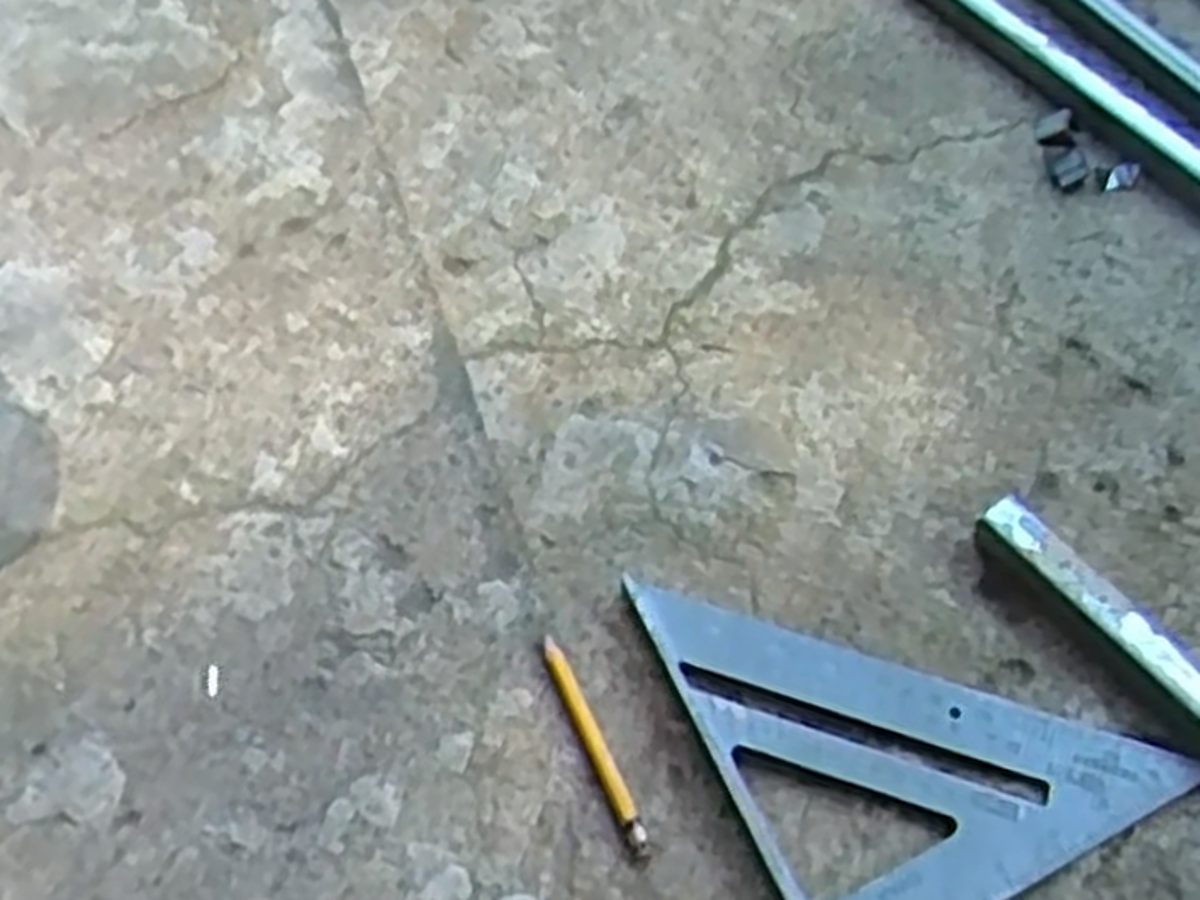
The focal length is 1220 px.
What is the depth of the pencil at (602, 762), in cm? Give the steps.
Edges: (546, 637), (645, 859)
Actual span across the line of sight ≈ 9.9 cm
Span in the image = √((645 - 546)² + (859 - 637)²) = 243 px
Depth = focal length × actual span / span in the image = 1220 × 9.9 / 243 = 49.7 cm
